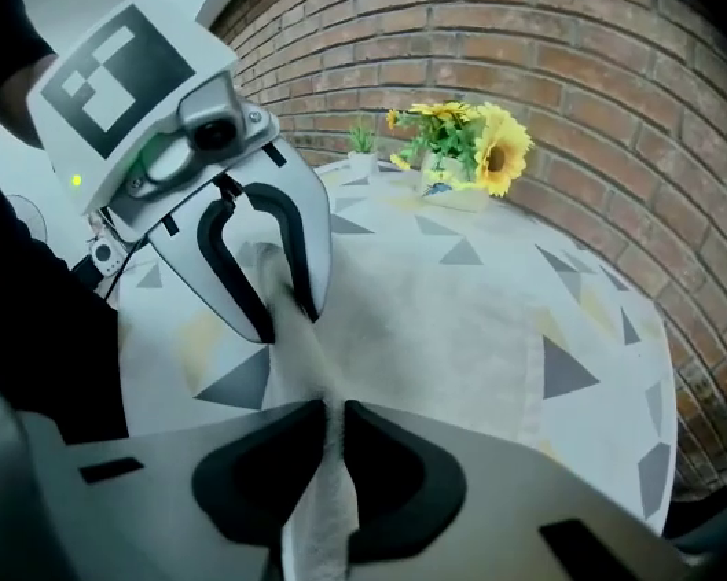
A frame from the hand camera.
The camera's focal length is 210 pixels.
> Estimate depth: the point at x=503, y=241. A rough figure will do. Use a full sentence.
From the lens, the point at x=503, y=241 is about 0.27 m away.
> Quick one: depth of the towel at x=445, y=300? A rough figure will do. Use a full sentence.
The range from the camera to the towel at x=445, y=300 is 0.19 m.
> depth from camera for the point at x=364, y=290
A rough figure will do. Use a full sentence.
The camera is separated from the point at x=364, y=290 by 0.20 m.
